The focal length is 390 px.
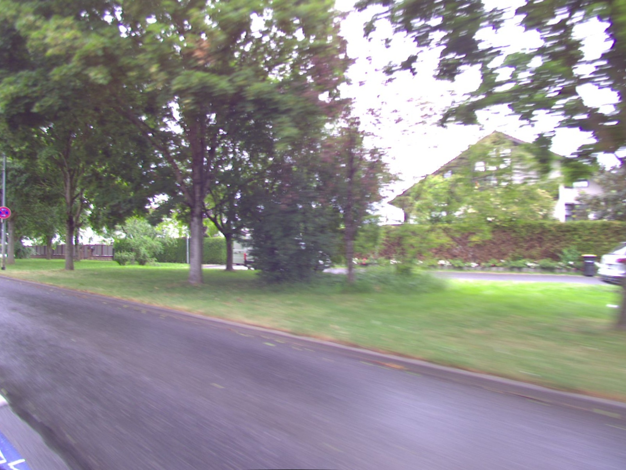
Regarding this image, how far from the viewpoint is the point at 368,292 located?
10140mm

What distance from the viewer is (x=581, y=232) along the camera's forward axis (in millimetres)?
22513

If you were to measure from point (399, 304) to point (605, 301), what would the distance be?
5500 mm

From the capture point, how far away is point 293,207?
11.1 m

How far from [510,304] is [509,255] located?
1656 centimetres

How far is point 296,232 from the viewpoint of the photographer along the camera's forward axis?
10.3m

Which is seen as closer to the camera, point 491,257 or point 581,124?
point 581,124

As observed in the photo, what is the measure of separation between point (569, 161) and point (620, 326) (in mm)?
3649

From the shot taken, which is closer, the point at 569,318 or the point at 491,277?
the point at 569,318

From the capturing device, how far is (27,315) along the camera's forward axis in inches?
323

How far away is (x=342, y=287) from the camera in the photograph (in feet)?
36.3

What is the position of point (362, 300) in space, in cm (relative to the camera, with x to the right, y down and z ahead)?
(118, 156, 962)

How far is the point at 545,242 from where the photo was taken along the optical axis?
23384 millimetres

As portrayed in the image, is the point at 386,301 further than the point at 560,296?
No

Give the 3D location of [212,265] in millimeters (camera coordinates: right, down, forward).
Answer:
(-9278, 2760, 35547)

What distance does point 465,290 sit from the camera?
1357cm

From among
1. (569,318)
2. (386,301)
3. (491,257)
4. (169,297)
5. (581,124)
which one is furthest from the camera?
(491,257)

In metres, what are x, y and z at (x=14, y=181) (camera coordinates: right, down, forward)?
(-16.04, -2.78, 20.21)

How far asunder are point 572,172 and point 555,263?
16.8 meters

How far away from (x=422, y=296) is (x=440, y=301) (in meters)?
0.60

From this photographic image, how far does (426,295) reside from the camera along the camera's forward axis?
1064 centimetres

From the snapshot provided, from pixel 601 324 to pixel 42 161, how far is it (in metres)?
21.7

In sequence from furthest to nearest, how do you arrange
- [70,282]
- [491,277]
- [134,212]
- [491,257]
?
[491,257]
[491,277]
[70,282]
[134,212]
